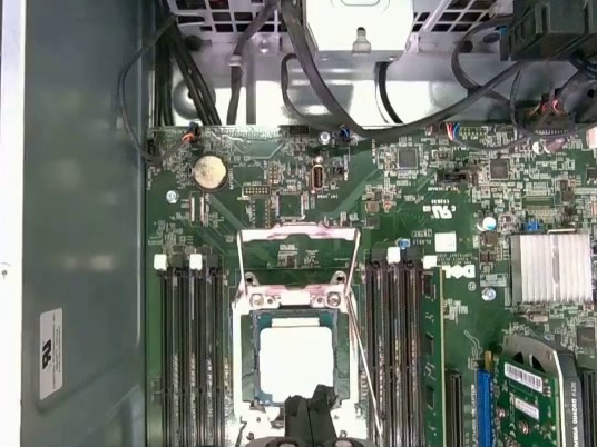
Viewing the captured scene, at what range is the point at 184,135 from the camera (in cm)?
25.4

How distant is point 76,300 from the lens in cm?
17.7

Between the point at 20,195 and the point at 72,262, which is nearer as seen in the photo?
the point at 20,195

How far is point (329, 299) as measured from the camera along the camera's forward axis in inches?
10.45

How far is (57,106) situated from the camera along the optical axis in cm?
16.5

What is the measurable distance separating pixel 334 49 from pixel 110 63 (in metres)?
0.115

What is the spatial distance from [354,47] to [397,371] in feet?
0.611

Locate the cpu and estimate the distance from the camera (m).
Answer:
(294,363), 0.259 m

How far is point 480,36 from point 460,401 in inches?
9.36

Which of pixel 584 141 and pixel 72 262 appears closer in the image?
pixel 72 262

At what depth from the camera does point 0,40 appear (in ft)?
0.404

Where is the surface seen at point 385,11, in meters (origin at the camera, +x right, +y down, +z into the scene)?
(0.039, -0.095, 0.201)

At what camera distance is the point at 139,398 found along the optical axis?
25.5 cm

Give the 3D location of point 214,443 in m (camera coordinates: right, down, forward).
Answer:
(-0.051, 0.134, 0.261)

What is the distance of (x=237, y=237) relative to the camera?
10.45 inches

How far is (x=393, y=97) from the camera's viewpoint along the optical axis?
0.977 feet

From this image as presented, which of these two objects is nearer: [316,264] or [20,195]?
[20,195]

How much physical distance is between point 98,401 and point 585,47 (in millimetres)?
293
